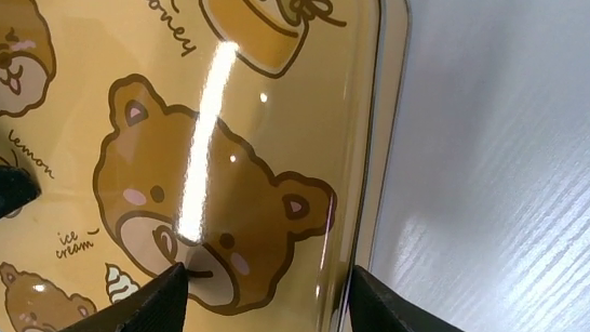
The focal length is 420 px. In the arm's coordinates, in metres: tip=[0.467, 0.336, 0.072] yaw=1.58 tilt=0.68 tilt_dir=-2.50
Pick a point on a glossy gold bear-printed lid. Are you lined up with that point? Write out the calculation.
Glossy gold bear-printed lid: at (183, 106)
Spot straight below the gripper: (267, 273)
Gap right in the picture ≈ -0.017 m
Gap up in the picture ≈ 0.058 m
Picture right, in the arm's axes = (cos(yaw), sin(yaw)) = (cos(1.58), sin(1.58)) = (-0.009, 1.000)
Picture up, in the arm's axes = (-sin(yaw), cos(yaw)) = (-1.000, -0.009)
Move = gap right * picture right + gap up * picture up = -0.017 * (-0.009, 1.000) + 0.058 * (-1.000, -0.009) = (-0.058, -0.018) m
New position = tip + move = (0.467, 0.336) + (-0.058, -0.018) = (0.409, 0.318) m
Distance to move = sqrt((-0.058)^2 + (-0.018)^2) = 0.061 m
Lined up (within 0.02 m)? 0.061 >= 0.02, so no
